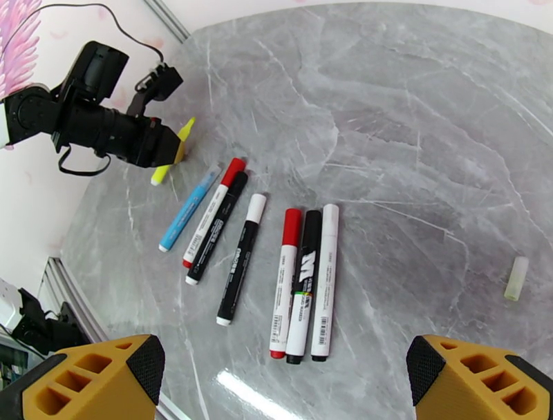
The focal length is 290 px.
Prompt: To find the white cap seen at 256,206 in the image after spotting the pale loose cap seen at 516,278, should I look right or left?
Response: Left.

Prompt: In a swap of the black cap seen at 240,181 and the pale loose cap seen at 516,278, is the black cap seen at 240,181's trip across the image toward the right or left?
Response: Right.

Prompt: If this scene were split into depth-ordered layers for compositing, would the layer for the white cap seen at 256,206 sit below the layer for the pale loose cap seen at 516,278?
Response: Yes.

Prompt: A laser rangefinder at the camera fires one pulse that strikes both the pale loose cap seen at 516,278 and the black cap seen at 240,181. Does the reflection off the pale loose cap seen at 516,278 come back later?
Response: No.

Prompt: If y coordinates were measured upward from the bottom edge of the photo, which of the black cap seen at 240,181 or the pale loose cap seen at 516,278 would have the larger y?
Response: The black cap.

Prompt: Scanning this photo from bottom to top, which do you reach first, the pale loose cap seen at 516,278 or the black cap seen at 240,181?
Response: The pale loose cap.

